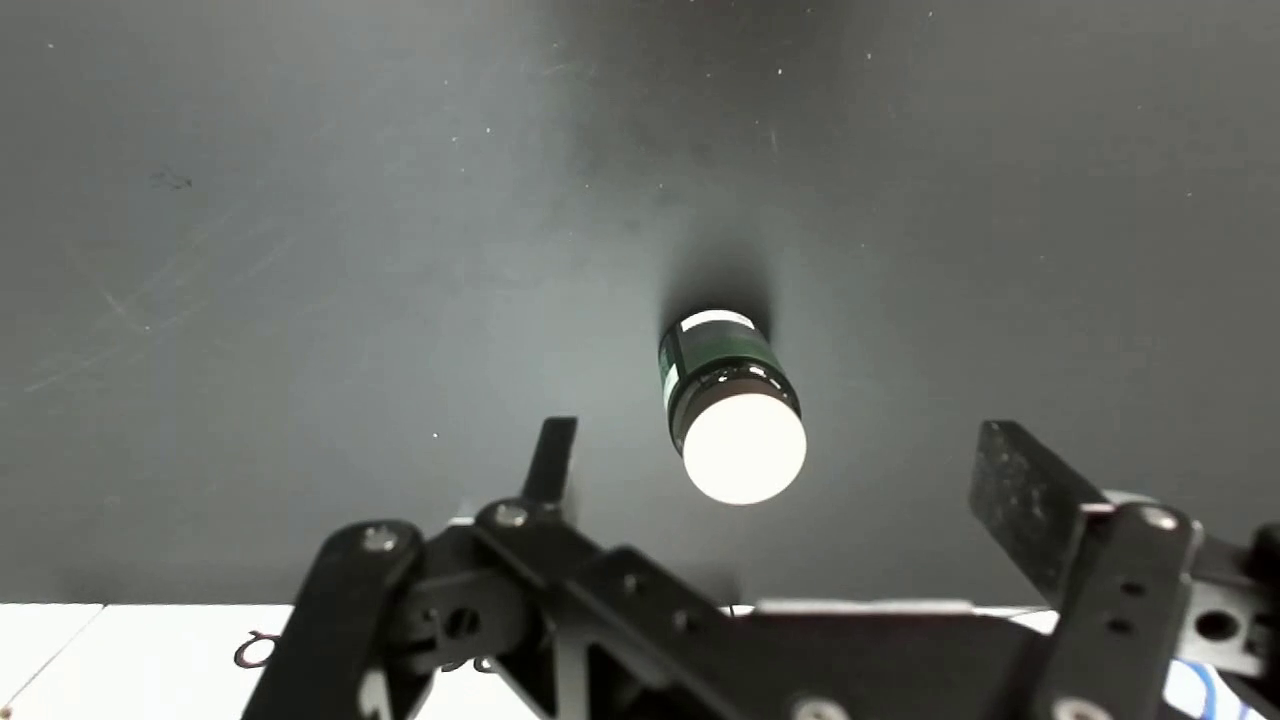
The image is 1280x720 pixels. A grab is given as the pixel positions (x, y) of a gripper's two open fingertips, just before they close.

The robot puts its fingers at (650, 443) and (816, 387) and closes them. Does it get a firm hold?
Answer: Yes

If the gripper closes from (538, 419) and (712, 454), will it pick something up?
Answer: No

